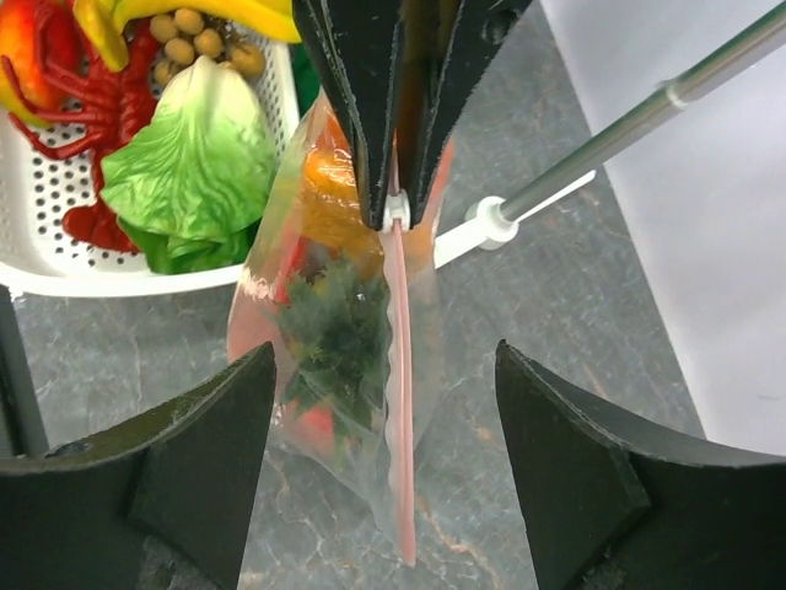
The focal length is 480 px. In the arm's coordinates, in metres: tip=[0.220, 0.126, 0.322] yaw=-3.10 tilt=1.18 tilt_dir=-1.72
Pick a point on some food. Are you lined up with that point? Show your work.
Food: at (20, 39)
Where the gripper would land if it went straight down: (242, 408)
Gap right in the image: about -0.189 m
Gap up in the image: about 0.263 m
Image right, in the arm's axes = (cos(yaw), sin(yaw)) = (cos(-3.10), sin(-3.10)) = (-0.999, -0.042)
Image up, in the arm's axes = (-sin(yaw), cos(yaw)) = (0.042, -0.999)
Move = gap right * image right + gap up * image up = -0.189 * (-0.999, -0.042) + 0.263 * (0.042, -0.999) = (0.200, -0.255) m
Target = tip + move = (0.220, 0.126) + (0.200, -0.255) = (0.420, -0.129) m
Distance to move = sqrt(0.200^2 + (-0.255)^2) = 0.324 m
Lined up (within 0.02 m)? 0.324 >= 0.02, so no
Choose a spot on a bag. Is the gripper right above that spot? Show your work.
Bag: at (312, 295)
Where the gripper would land if it went straight down: (242, 408)
Gap right in the image: about -0.006 m (measured in the arm's xy plane; from this camera angle, the point appears right of the landing spot)
Gap up in the image: about 0.036 m
Image right, in the arm's axes = (cos(yaw), sin(yaw)) = (cos(-3.10), sin(-3.10)) = (-0.999, -0.042)
Image up, in the arm's axes = (-sin(yaw), cos(yaw)) = (0.042, -0.999)
Move = gap right * image right + gap up * image up = -0.006 * (-0.999, -0.042) + 0.036 * (0.042, -0.999) = (0.008, -0.036) m
Target = tip + move = (0.220, 0.126) + (0.008, -0.036) = (0.228, 0.090) m
Distance to move = sqrt(0.008^2 + (-0.036)^2) = 0.037 m
Lined up (within 0.02 m)? 0.037 >= 0.02, so no
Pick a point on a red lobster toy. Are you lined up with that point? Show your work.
Red lobster toy: at (118, 103)
Where the gripper would land if it went straight down: (242, 408)
Gap right in the image: about -0.123 m
Gap up in the image: about 0.237 m
Image right, in the arm's axes = (cos(yaw), sin(yaw)) = (cos(-3.10), sin(-3.10)) = (-0.999, -0.042)
Image up, in the arm's axes = (-sin(yaw), cos(yaw)) = (0.042, -0.999)
Move = gap right * image right + gap up * image up = -0.123 * (-0.999, -0.042) + 0.237 * (0.042, -0.999) = (0.133, -0.232) m
Target = tip + move = (0.220, 0.126) + (0.133, -0.232) = (0.353, -0.106) m
Distance to move = sqrt(0.133^2 + (-0.232)^2) = 0.267 m
Lined up (within 0.02 m)? 0.267 >= 0.02, so no
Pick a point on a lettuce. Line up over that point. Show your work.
Lettuce: at (187, 189)
Where the gripper would land if it went straight down: (242, 408)
Gap right in the image: about -0.063 m
Gap up in the image: about 0.147 m
Image right, in the arm's axes = (cos(yaw), sin(yaw)) = (cos(-3.10), sin(-3.10)) = (-0.999, -0.042)
Image up, in the arm's axes = (-sin(yaw), cos(yaw)) = (0.042, -0.999)
Move = gap right * image right + gap up * image up = -0.063 * (-0.999, -0.042) + 0.147 * (0.042, -0.999) = (0.069, -0.144) m
Target = tip + move = (0.220, 0.126) + (0.069, -0.144) = (0.289, -0.018) m
Distance to move = sqrt(0.069^2 + (-0.144)^2) = 0.160 m
Lined up already (within 0.02 m)? 0.160 >= 0.02, so no
